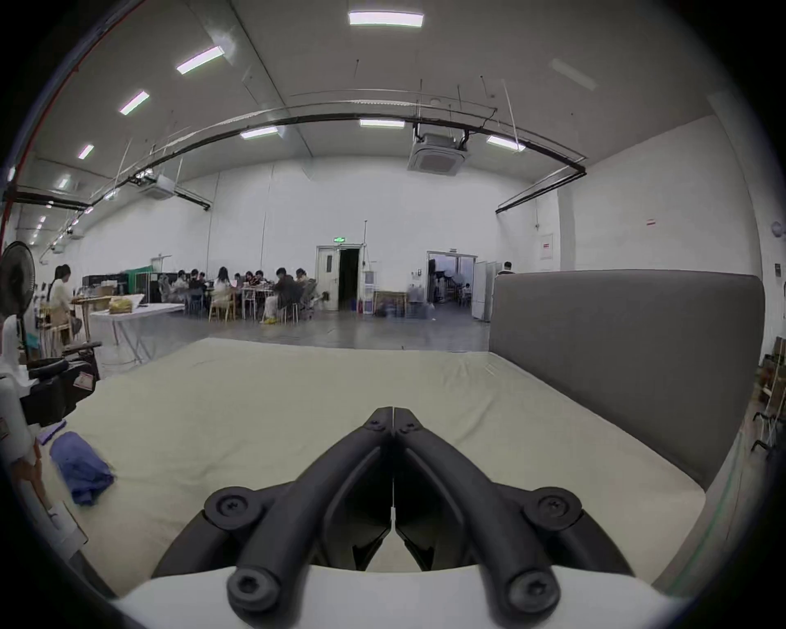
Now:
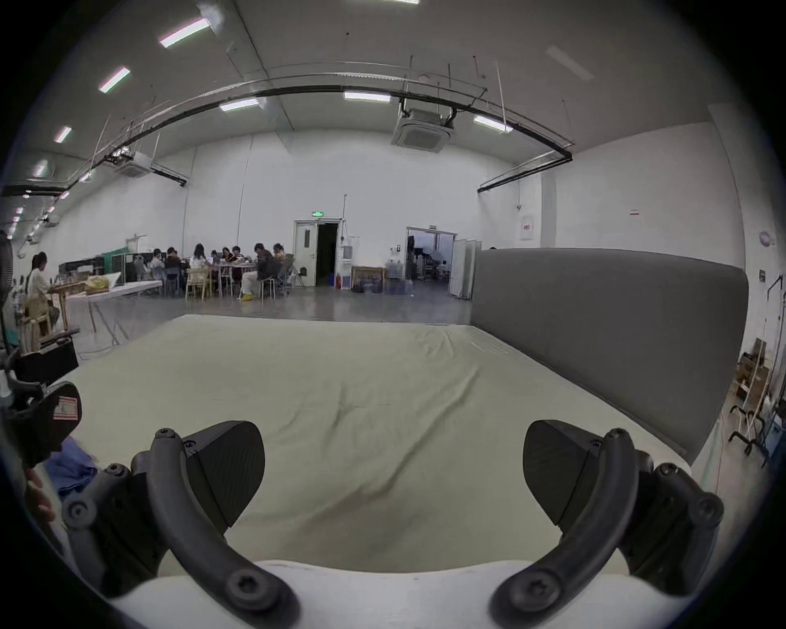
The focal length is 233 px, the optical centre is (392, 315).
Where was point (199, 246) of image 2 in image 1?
[223, 269]
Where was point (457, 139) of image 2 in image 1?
[472, 161]
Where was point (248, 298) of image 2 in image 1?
[271, 321]
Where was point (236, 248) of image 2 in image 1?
[259, 272]
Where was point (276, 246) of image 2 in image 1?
[299, 271]
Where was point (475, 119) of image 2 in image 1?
[488, 140]
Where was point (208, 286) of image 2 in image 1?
[231, 308]
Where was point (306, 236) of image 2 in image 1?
[328, 261]
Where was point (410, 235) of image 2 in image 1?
[431, 258]
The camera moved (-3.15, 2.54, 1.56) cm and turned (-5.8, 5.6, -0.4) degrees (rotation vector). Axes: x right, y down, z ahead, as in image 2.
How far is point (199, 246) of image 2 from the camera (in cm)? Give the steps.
Same point in image 1: (223, 269)
Lens distortion: too large to triangulate
Depth by eye ≈ 385.2 cm
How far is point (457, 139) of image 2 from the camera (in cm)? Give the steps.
Same point in image 1: (472, 161)
Lens distortion: too large to triangulate
Depth by eye ≈ 622.5 cm
